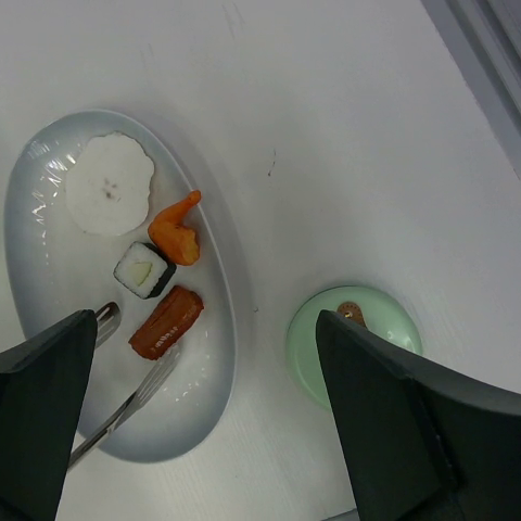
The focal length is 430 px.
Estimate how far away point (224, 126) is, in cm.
39.0
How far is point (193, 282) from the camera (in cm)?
38.1
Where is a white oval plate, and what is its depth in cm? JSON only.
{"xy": [61, 265], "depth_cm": 41.0}
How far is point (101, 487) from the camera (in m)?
0.403
